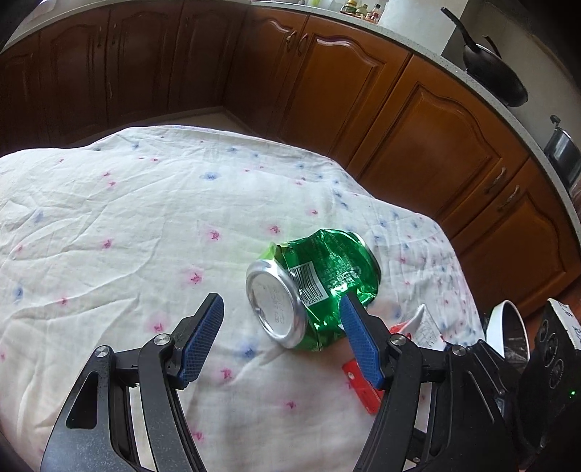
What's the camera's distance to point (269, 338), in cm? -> 13.0
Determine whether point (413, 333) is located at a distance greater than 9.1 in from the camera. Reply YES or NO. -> NO
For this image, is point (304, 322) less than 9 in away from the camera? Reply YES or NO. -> YES
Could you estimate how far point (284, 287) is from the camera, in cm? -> 11.0
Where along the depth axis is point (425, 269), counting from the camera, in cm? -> 20.9
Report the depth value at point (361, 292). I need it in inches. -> 5.1
